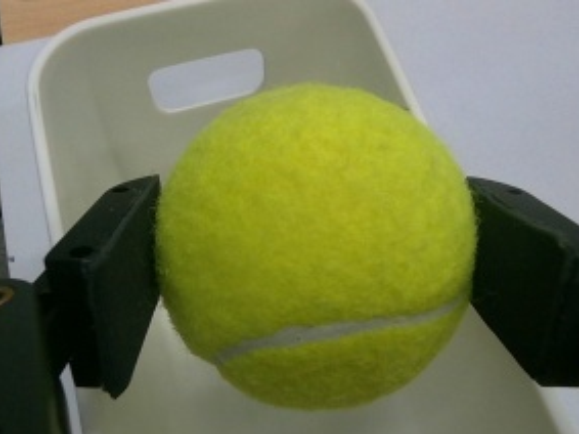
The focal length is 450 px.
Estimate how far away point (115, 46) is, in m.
0.134
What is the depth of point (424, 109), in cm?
23.3
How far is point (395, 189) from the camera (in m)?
0.079
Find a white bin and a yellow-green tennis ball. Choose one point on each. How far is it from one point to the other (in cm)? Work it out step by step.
White bin: at (95, 123), depth ≈ 14.9 cm
Yellow-green tennis ball: at (314, 246), depth ≈ 7.6 cm
Offset in the image plane ≈ 8.0 cm
Depth offset = 14.9 − 7.6 = 7.3 cm
Straight-line distance = √(offset in the image plane² + depth offset²) = √(8.0² + 7.3²) = 10.8 cm
